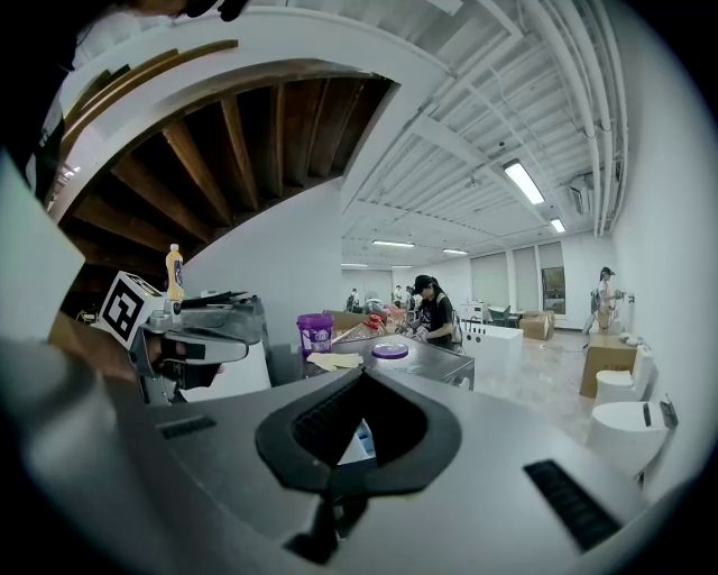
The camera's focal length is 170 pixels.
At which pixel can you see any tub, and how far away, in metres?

column 314, row 334, 0.7 m

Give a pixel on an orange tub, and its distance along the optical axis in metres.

I don't see any orange tub in this image.

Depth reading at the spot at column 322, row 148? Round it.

1.3 m.

